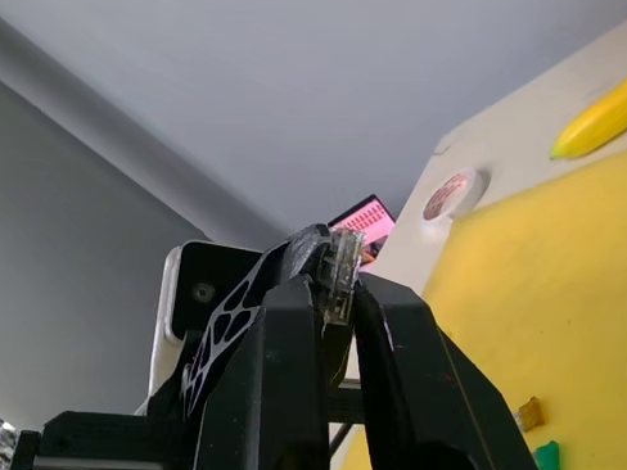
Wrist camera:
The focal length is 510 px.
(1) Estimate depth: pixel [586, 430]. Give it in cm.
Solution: approximately 26.1 cm
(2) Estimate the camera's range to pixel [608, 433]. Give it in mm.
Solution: approximately 250 mm
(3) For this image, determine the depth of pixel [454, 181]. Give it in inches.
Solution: approximately 26.7 in
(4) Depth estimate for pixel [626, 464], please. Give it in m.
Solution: approximately 0.233 m
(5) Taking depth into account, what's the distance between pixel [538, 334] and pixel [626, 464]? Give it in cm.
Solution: approximately 11.5 cm
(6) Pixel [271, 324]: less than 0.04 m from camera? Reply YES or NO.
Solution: NO
